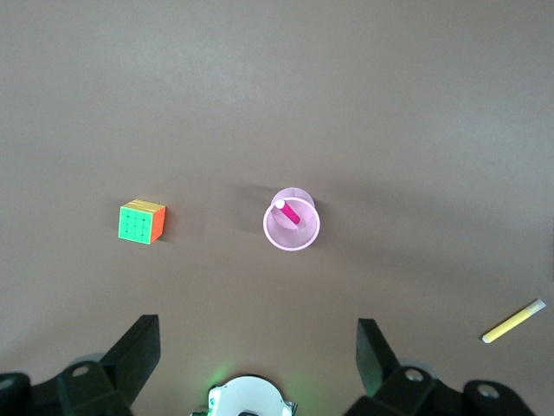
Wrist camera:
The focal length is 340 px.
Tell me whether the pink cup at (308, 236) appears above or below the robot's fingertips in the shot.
above
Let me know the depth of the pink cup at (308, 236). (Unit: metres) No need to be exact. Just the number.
0.55
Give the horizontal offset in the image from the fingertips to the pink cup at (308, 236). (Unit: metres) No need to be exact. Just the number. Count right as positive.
+0.06
